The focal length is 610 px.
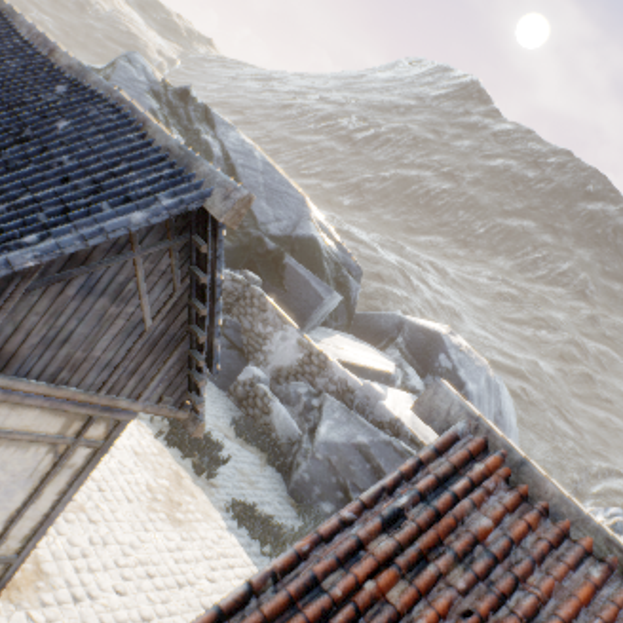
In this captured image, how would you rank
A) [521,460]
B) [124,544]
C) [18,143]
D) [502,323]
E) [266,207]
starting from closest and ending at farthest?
[521,460] → [18,143] → [124,544] → [266,207] → [502,323]

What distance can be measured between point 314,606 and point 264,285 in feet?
66.6

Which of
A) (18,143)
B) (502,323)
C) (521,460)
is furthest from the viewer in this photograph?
(502,323)

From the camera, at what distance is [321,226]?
90.1ft

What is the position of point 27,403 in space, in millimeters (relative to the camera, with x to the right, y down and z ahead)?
(-2973, 953, 7110)

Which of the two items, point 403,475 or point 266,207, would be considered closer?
point 403,475

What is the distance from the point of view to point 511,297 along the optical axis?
72884mm

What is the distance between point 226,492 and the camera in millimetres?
14741

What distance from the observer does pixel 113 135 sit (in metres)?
7.28

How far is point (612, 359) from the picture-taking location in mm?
69281

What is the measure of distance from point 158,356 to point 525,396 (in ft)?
145

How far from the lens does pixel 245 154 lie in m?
26.8

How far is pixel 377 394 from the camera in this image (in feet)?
60.1

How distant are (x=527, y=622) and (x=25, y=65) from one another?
9.15 metres

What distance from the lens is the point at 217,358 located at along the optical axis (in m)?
7.97

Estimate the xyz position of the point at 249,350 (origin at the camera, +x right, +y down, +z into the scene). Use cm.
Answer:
(-191, 124, 2114)

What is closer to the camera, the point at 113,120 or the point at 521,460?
the point at 521,460

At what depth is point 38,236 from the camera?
5908 mm

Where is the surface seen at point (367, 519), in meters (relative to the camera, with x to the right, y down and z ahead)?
(0.44, 1.49, 4.49)

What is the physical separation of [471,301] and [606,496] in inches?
1190

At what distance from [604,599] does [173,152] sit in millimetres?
5876

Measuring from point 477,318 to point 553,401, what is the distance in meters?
14.3

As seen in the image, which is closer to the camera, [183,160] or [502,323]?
[183,160]
